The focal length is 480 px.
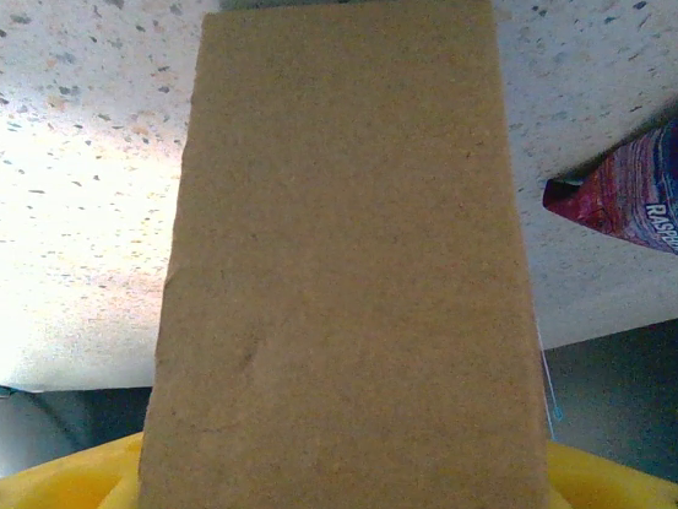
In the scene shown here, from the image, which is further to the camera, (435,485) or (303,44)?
(303,44)

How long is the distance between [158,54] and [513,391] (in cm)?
9.1

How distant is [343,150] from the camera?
73 mm

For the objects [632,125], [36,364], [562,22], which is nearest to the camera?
[562,22]

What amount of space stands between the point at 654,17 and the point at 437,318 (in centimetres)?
8.6

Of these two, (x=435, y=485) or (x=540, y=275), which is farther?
(x=540, y=275)

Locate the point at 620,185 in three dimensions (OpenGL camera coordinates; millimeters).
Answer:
(85, 21, -147)

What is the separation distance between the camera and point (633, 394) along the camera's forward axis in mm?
529

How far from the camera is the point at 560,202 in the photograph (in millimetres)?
164

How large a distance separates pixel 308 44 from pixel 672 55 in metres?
0.089

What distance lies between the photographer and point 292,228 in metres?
0.070

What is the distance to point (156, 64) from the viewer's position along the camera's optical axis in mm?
100

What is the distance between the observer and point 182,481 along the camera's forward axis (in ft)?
0.197

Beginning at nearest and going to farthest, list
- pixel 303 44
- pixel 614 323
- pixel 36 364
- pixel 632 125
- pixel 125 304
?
pixel 303 44 → pixel 632 125 → pixel 125 304 → pixel 36 364 → pixel 614 323

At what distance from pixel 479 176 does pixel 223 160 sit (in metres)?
0.039

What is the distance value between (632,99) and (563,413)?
60.0 cm

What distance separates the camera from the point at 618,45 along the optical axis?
108 millimetres

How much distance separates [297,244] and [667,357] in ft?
1.821

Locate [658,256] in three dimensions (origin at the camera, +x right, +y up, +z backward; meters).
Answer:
(0.179, -0.002, -0.271)

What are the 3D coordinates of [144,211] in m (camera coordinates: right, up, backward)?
(-0.068, 0.015, -0.164)

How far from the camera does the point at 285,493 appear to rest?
2.30 inches

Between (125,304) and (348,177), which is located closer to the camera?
(348,177)

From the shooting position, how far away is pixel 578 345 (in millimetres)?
606
